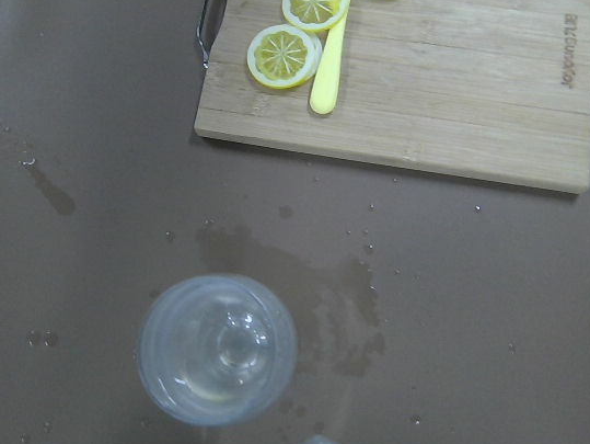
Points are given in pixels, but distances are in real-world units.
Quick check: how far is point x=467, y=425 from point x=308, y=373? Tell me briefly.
As the crow flies, point x=467, y=425 to point x=308, y=373 is 12.7cm.
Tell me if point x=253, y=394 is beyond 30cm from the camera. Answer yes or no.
no
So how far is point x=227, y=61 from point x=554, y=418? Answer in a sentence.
The actual distance between point x=227, y=61 and point x=554, y=418 is close to 39.0cm.
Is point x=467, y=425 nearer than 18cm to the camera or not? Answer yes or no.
no
